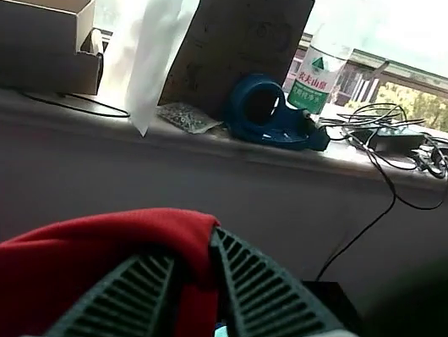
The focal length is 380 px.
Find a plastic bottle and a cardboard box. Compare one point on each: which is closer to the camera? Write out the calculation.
Plastic bottle: at (333, 44), depth ≈ 54.9 cm
Cardboard box: at (248, 23), depth ≈ 49.6 cm
Depths: 49.6 < 54.9
Closer to the camera: cardboard box
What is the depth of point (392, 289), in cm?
75.7
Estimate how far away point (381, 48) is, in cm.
86.3
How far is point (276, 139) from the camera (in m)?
0.523
